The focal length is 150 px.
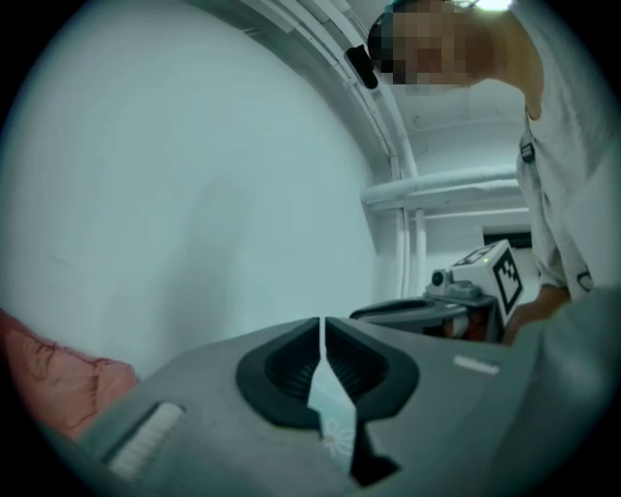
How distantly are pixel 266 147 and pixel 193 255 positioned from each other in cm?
55.8

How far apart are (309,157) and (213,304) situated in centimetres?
88.5

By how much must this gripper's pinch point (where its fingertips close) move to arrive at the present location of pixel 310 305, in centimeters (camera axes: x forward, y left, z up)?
(67.1, 3.4, -26.9)

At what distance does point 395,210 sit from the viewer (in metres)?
1.36

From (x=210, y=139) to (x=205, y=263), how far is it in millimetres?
459

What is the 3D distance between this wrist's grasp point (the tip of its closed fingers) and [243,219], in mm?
523

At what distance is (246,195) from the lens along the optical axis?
0.53 m

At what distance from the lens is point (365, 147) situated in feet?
4.97

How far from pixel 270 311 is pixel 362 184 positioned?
1358mm

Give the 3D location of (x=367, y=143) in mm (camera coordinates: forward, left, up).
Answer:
(1583, -664, 1347)

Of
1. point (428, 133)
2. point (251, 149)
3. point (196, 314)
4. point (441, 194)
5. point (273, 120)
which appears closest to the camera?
point (196, 314)

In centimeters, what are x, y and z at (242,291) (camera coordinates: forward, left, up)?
(50.7, 27.9, -16.7)

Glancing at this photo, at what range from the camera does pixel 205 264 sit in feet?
1.36

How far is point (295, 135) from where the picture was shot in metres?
0.71

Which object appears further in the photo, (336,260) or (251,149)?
(336,260)

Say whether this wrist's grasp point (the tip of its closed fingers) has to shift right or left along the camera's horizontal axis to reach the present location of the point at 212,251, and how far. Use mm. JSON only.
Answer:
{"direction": "left", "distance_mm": 356}

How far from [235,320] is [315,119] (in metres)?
1.29

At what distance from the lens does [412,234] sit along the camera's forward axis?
4.238ft

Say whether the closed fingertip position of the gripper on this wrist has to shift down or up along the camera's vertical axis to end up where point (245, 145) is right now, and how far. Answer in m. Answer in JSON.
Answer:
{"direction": "up", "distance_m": 0.489}

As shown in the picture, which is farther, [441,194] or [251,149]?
[441,194]

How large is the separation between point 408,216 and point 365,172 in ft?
2.17

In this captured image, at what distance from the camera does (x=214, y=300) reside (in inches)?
16.91

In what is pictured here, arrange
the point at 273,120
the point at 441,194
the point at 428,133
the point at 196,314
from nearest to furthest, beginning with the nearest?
1. the point at 196,314
2. the point at 273,120
3. the point at 441,194
4. the point at 428,133

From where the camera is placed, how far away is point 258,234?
22.35 inches

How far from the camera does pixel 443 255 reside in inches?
44.77

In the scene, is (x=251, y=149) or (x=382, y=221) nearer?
(x=251, y=149)

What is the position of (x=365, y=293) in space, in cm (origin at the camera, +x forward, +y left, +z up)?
(132.5, -47.7, -44.2)
